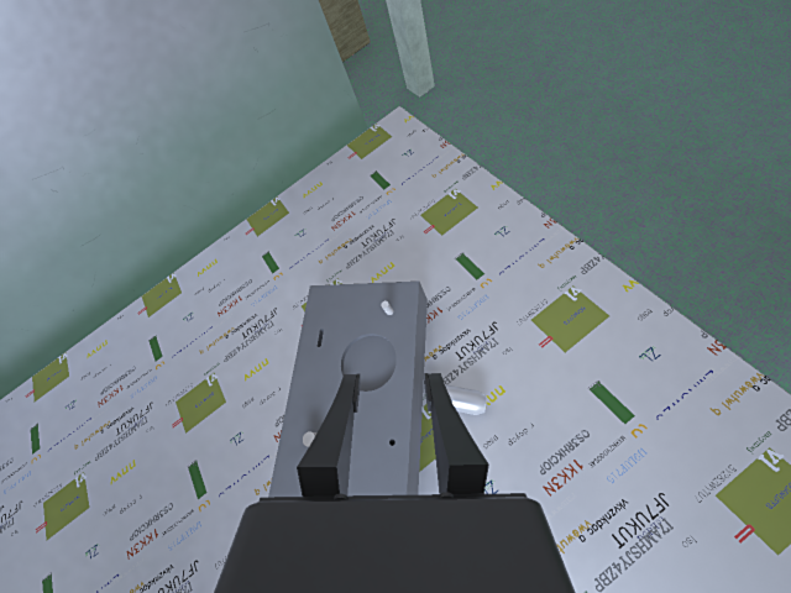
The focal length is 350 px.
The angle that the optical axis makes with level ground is 61°.
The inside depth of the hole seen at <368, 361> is 0.6 centimetres.
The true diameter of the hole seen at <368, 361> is 5.1 centimetres.
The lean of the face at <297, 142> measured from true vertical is 0°.
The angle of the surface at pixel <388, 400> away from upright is 90°.
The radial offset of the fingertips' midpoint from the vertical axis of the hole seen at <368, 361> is 6.5 centimetres.
